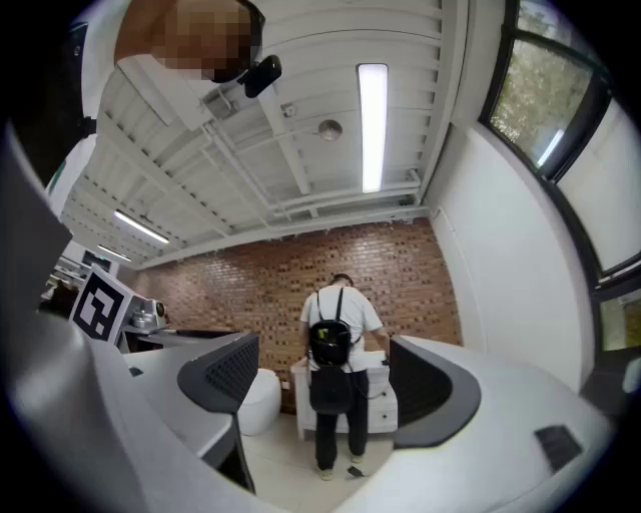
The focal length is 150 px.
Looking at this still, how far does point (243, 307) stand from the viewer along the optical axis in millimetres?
2265

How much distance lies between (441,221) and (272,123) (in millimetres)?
2185

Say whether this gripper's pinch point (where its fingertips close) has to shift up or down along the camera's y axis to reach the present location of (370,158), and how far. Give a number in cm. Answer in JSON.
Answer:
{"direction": "up", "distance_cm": 94.5}

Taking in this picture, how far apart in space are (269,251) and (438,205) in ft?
8.570

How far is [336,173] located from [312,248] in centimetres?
111.1

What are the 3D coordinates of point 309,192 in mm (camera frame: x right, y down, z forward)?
(-186, -955, 2096)

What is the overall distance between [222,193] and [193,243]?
223.5cm

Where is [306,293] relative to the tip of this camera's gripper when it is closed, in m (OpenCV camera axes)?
(-0.209, 0.420, 1.928)

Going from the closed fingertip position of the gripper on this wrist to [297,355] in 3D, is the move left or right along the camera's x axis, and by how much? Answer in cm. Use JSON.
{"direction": "left", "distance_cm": 31.4}

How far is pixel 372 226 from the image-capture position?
2111 millimetres

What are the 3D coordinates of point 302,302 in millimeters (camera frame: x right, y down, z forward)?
(-269, 592, 2005)

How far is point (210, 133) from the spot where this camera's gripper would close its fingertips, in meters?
1.751

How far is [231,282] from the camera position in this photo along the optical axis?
8.318 ft

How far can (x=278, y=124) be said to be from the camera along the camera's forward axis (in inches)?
41.61

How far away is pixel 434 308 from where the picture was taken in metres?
1.494

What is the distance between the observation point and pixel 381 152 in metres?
1.117

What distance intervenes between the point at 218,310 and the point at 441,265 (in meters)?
3.617

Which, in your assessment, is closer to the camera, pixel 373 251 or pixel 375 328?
pixel 375 328

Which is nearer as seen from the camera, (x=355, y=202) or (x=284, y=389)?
(x=284, y=389)

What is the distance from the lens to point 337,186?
2.085m

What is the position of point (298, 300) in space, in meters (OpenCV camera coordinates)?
(-0.328, 0.572, 2.031)

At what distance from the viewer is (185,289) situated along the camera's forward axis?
2970 millimetres

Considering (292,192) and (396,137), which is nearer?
(396,137)

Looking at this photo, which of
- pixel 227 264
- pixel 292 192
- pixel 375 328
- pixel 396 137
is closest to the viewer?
pixel 375 328

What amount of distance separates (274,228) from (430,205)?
94.97 inches

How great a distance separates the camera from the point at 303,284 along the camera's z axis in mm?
2095

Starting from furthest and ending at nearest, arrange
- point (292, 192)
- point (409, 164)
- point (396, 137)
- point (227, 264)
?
point (227, 264) → point (292, 192) → point (409, 164) → point (396, 137)
